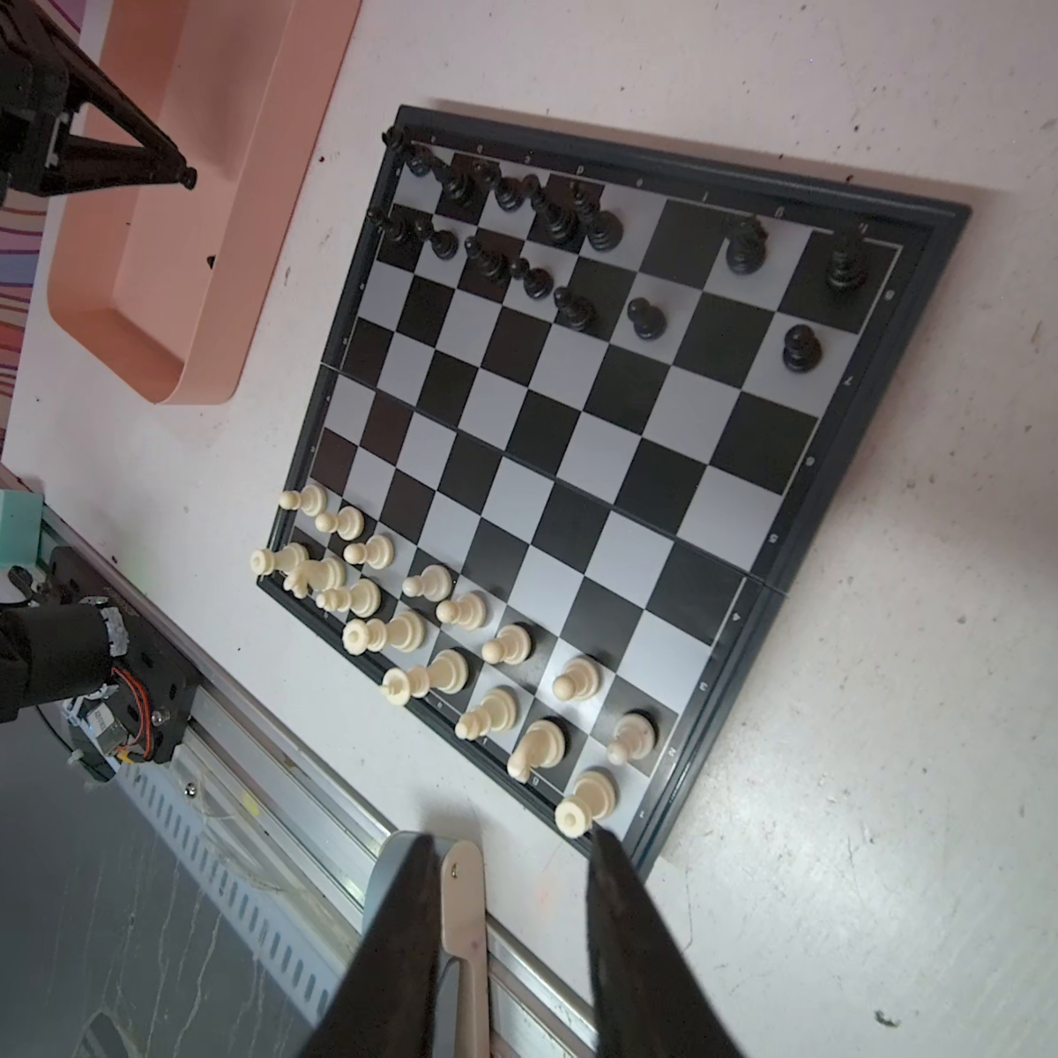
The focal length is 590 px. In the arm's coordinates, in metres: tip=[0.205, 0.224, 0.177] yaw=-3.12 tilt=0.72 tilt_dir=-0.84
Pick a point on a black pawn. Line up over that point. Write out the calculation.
Black pawn: at (804, 350)
Spot straight below the gripper: (696, 691)
Offset right in the picture ≈ 0.040 m
Offset up in the picture ≈ 0.110 m
Picture right, in the arm's axes = (cos(yaw), sin(yaw)) = (cos(-3.12), sin(-3.12)) = (-1.000, -0.022)
Picture up, in the arm's axes = (-sin(yaw), cos(yaw)) = (0.022, -1.000)
Move = offset right × picture right + offset up × picture up = 0.040 × (-1.000, -0.022) + 0.110 × (0.022, -1.000) = (-0.038, -0.111) m
New position = tip + move = (0.205, 0.224) + (-0.038, -0.111) = (0.167, 0.113) m
Distance to move = √((-0.038)² + (-0.111)²) = 0.117 m
Lined up before moving (within 0.02 m)? 0.117 ≥ 0.02, so no
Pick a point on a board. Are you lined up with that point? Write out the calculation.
Board: at (610, 472)
Spot straight below the gripper: (696, 691)
Offset right in the picture ≈ -0.031 m
Offset up in the picture ≈ 0.079 m
Picture right, in the arm's axes = (cos(yaw), sin(yaw)) = (cos(-3.12), sin(-3.12)) = (-1.000, -0.022)
Picture up, in the arm's axes = (-sin(yaw), cos(yaw)) = (0.022, -1.000)
Move = offset right × picture right + offset up × picture up = -0.031 × (-1.000, -0.022) + 0.079 × (0.022, -1.000) = (0.033, -0.078) m
New position = tip + move = (0.205, 0.224) + (0.033, -0.078) = (0.238, 0.146) m
Distance to move = √(0.033² + (-0.078)²) = 0.085 m
Lined up (within 0.02 m)? 0.085 ≥ 0.02, so no
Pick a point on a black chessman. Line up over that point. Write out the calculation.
Black chessman: at (745, 255)
Spot straight below the gripper: (696, 691)
Offset right in the picture ≈ 0.022 m
Offset up in the picture ≈ 0.146 m
Picture right, in the arm's axes = (cos(yaw), sin(yaw)) = (cos(-3.12), sin(-3.12)) = (-1.000, -0.022)
Picture up, in the arm's axes = (-sin(yaw), cos(yaw)) = (0.022, -1.000)
Move = offset right × picture right + offset up × picture up = 0.022 × (-1.000, -0.022) + 0.146 × (0.022, -1.000) = (-0.019, -0.146) m
New position = tip + move = (0.205, 0.224) + (-0.019, -0.146) = (0.186, 0.078) m
Distance to move = √((-0.019)² + (-0.146)²) = 0.147 m
Lined up before moving (within 0.02 m)? 0.147 ≥ 0.02, so no
